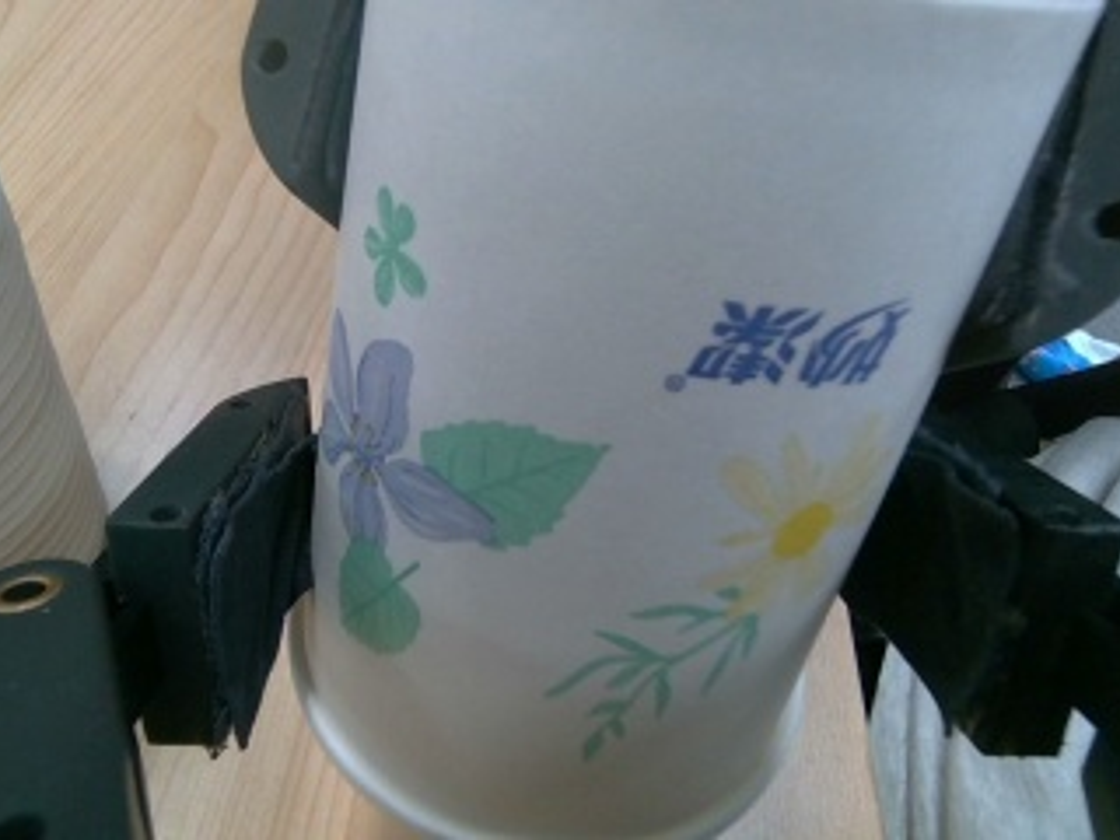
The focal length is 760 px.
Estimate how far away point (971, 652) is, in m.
0.076
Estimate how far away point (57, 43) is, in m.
0.305
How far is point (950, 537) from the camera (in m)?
0.079
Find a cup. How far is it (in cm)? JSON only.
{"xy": [624, 400], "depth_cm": 5.9}
